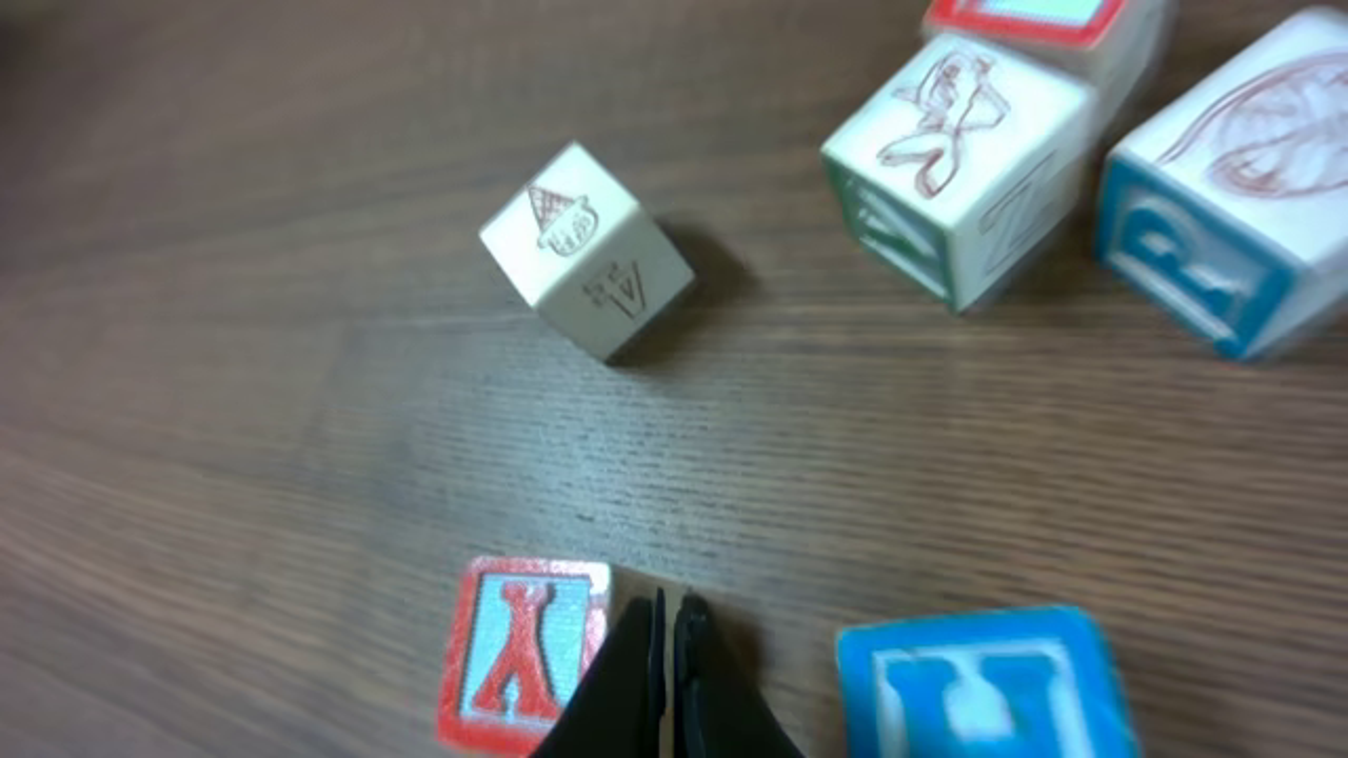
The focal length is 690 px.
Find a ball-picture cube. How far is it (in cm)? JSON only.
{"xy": [953, 158], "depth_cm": 10.8}
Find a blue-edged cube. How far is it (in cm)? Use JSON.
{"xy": [990, 683], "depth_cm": 7.9}
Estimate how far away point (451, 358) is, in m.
0.18
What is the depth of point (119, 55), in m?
0.43
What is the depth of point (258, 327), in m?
0.23
